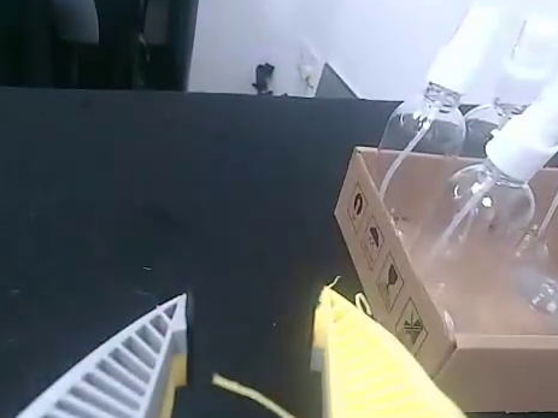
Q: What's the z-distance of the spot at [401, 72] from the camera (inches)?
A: About 44.0in
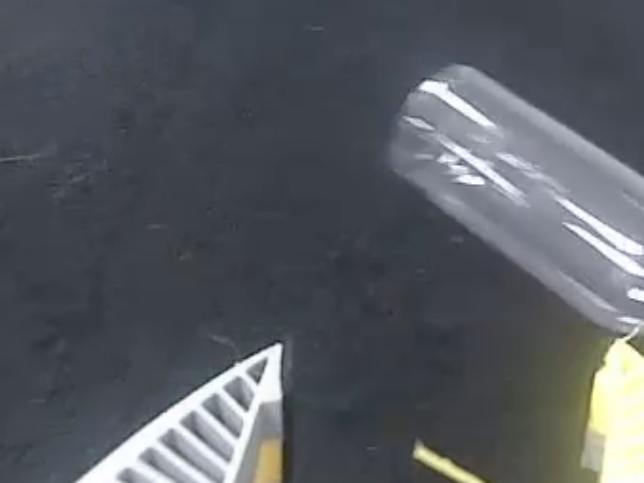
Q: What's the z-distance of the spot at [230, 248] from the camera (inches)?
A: About 10.3in
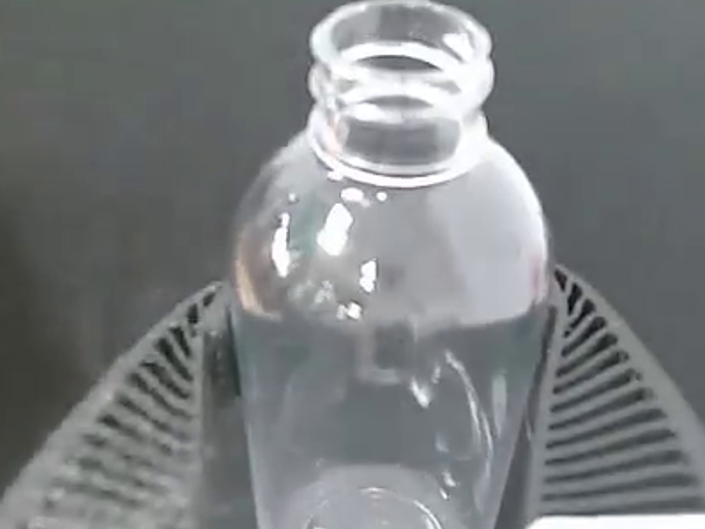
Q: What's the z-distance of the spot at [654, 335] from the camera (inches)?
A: About 9.0in
